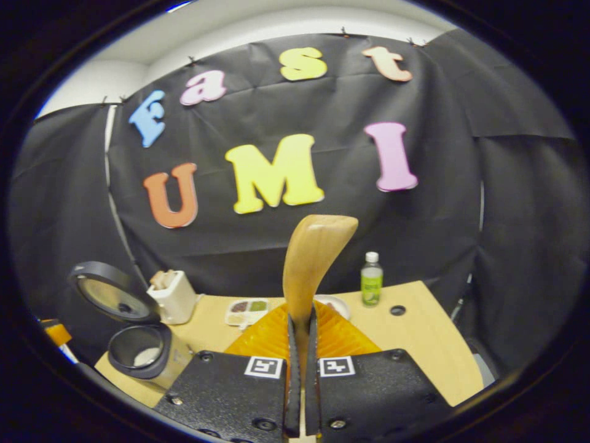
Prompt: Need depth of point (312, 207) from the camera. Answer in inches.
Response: 29.5 inches

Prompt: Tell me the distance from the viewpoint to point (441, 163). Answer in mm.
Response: 630 millimeters

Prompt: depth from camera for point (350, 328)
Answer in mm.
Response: 98 millimeters

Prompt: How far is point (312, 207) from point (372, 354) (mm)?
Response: 700 millimeters

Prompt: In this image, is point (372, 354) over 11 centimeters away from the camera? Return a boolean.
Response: false

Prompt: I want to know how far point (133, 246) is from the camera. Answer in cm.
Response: 83.9 centimeters

